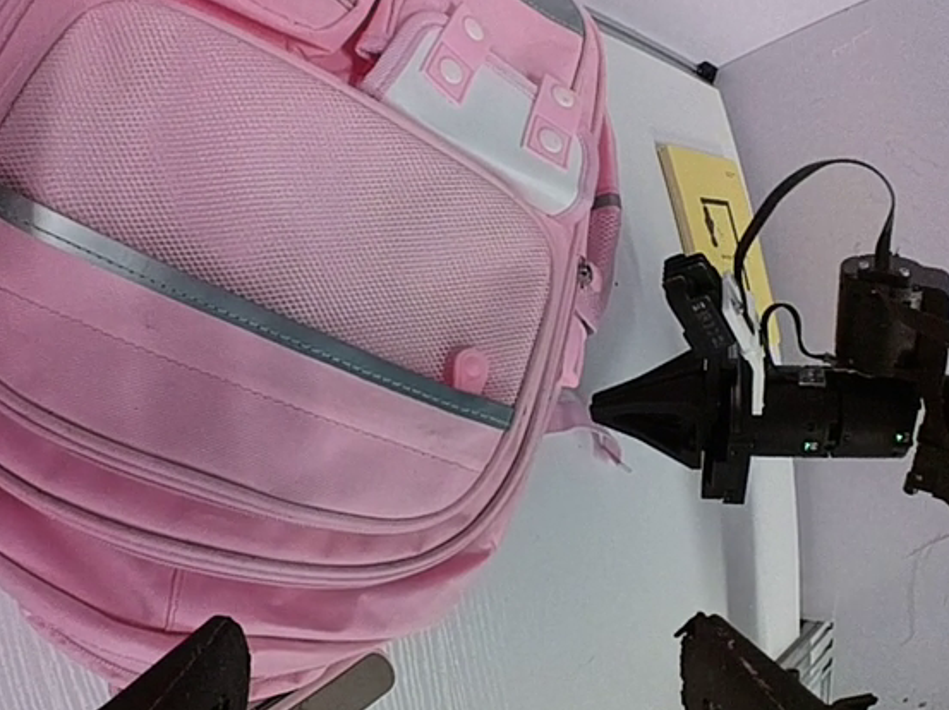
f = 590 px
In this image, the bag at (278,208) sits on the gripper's left.
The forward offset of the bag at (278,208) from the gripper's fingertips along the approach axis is 5.1 inches.
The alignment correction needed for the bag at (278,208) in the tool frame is 2.6 inches to the left and 2.0 inches up.
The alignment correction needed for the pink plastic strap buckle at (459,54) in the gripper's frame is 0.3 inches to the left and 4.1 inches up.
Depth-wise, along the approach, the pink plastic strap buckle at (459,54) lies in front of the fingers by 8.1 inches.
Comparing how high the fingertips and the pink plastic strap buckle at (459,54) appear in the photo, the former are lower.
